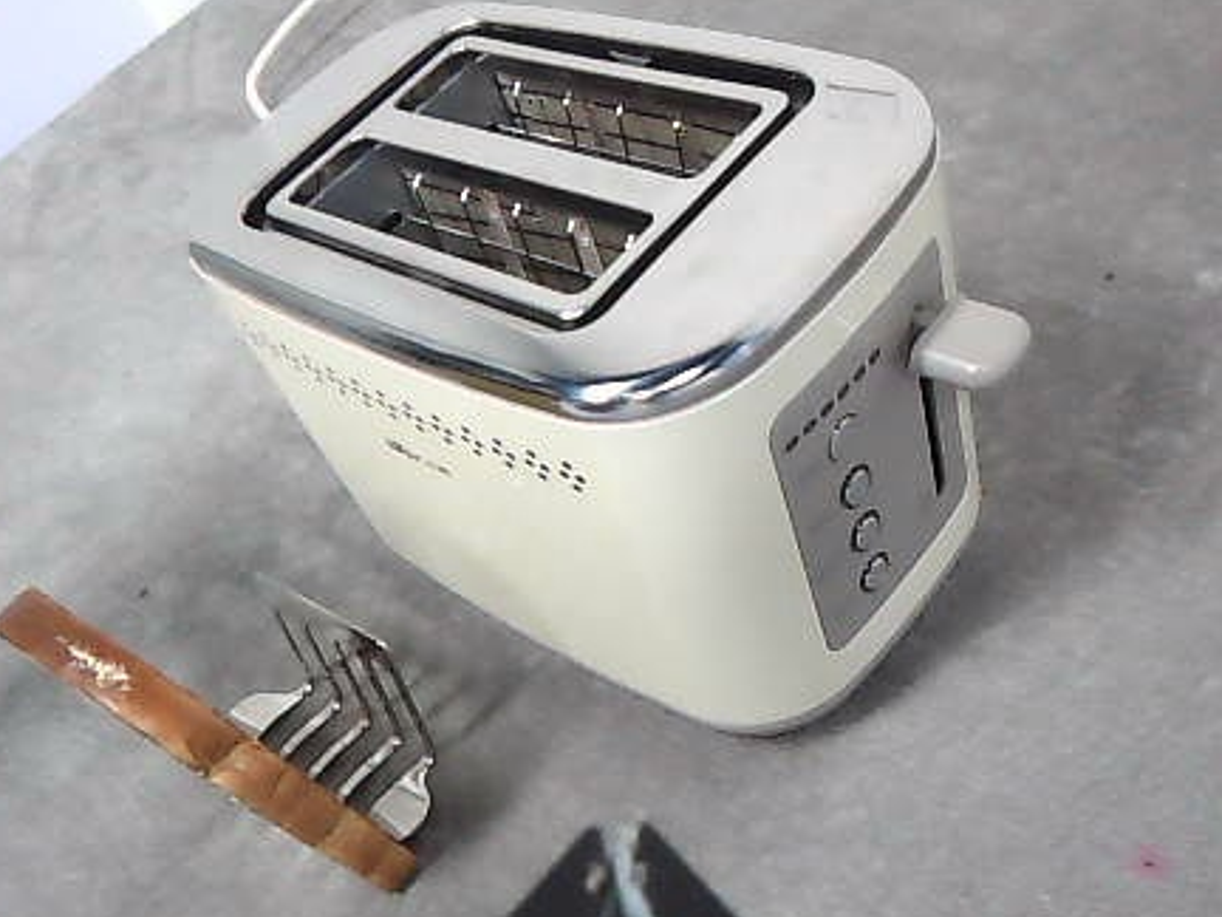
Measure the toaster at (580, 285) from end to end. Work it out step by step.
Physical size ≈ 28.1 cm
Endpoints: (264, 120), (981, 495)
Apparent size = sqrt((981 - 264)^2 + (495 - 120)^2) = 809 px
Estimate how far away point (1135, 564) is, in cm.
45.1
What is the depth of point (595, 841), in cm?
12.5
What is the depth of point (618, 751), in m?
0.468
